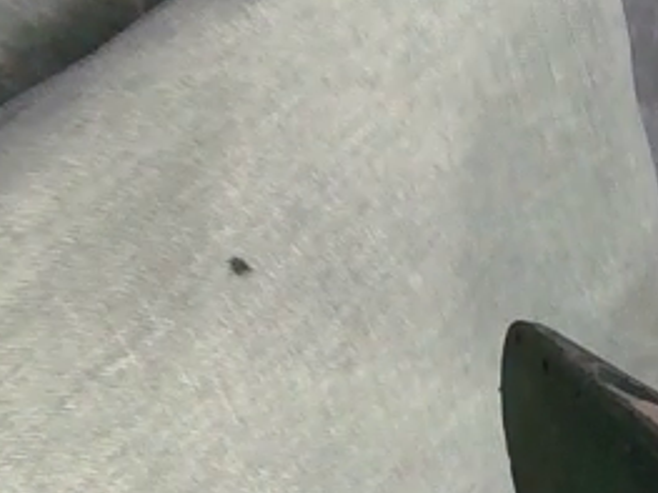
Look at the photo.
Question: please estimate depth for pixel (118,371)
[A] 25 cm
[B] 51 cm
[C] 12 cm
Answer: A

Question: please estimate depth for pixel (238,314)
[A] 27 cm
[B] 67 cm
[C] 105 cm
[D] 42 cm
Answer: A

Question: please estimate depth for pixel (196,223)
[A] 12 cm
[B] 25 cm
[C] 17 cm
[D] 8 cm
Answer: B

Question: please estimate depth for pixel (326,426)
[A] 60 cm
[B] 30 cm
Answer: B

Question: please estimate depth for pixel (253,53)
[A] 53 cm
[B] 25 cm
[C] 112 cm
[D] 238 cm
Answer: B

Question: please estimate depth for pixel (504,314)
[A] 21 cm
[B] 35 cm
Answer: B

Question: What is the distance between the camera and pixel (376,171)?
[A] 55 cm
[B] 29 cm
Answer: B

